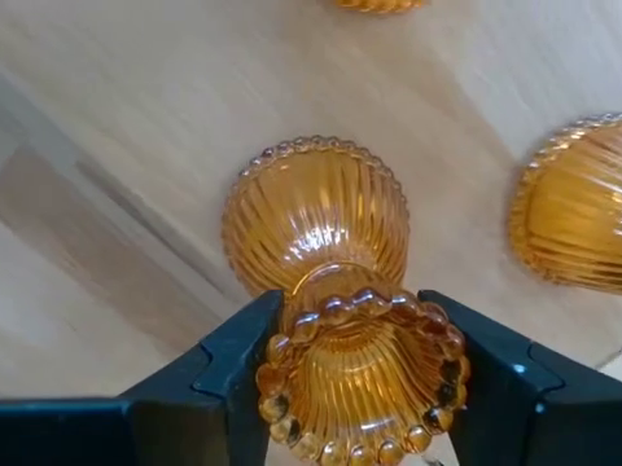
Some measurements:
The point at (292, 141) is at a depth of 15 centimeters.
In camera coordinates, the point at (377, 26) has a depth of 14 centimeters.
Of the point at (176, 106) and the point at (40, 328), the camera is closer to the point at (176, 106).
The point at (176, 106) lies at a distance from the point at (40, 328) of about 15 centimeters.
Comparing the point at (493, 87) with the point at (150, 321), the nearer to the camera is the point at (493, 87).
